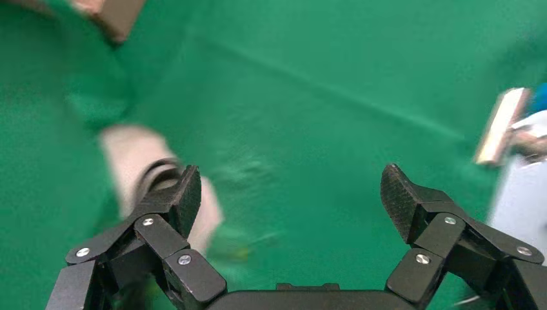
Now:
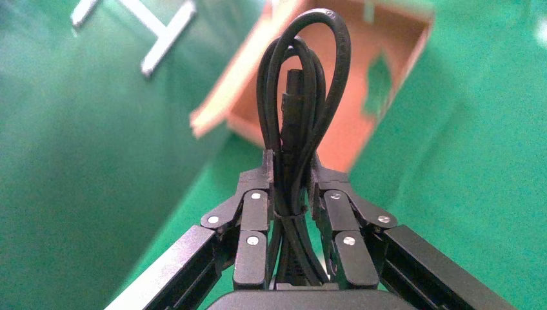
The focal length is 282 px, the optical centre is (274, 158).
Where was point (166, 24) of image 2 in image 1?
out of view
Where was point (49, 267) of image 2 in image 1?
out of view
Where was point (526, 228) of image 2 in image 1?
[308, 43]
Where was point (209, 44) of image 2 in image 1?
out of view
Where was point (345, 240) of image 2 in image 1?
on the gripper
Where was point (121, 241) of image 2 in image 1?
out of view
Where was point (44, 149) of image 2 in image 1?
out of view
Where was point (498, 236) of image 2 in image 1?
[285, 56]
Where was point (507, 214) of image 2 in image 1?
[292, 32]
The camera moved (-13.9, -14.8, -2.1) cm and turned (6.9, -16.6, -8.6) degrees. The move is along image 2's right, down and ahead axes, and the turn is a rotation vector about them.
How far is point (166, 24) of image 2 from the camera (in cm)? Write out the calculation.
Match in image 1: out of view, so can't triangulate
Depth: about 142.4 cm
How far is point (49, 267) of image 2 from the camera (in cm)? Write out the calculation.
Match in image 1: out of view, so can't triangulate
Depth: about 130.2 cm
